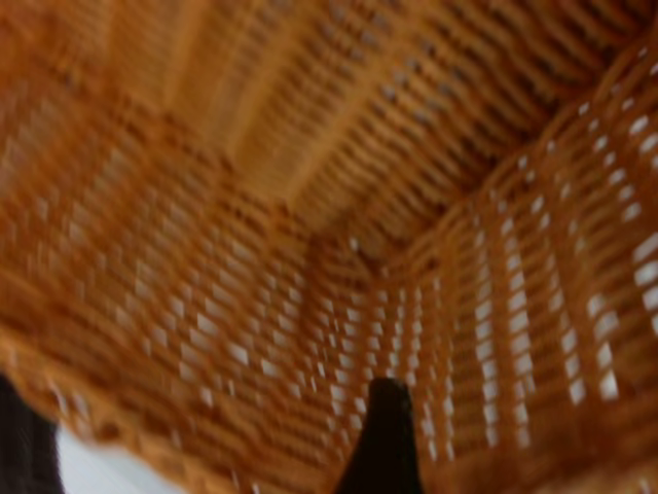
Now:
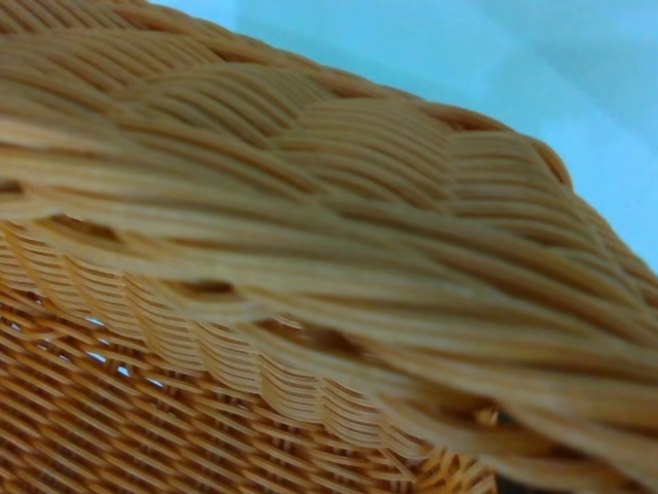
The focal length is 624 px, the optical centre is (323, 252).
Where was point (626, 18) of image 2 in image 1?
out of view
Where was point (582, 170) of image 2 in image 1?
out of view
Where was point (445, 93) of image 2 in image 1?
out of view
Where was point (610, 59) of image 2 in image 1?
out of view
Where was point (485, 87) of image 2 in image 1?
out of view
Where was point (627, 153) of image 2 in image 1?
out of view
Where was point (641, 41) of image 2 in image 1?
out of view
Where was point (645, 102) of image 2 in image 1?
out of view
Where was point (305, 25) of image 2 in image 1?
out of view
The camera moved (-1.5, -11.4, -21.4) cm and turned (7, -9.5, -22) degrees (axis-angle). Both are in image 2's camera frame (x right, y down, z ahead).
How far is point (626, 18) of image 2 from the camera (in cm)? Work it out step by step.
In image 1: out of view, so can't triangulate
Estimated depth ~ 24.6 cm
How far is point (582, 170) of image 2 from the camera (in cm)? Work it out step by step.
In image 1: out of view, so can't triangulate
Estimated depth ~ 28.1 cm
